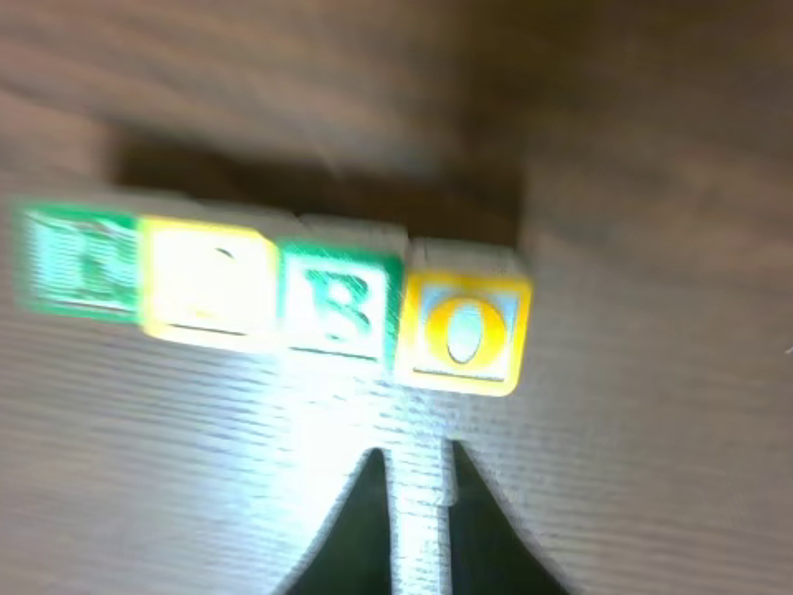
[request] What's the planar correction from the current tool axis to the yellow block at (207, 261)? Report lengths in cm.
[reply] left by 4.7, up by 2.5
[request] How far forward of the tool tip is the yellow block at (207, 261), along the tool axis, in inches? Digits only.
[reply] 1.9
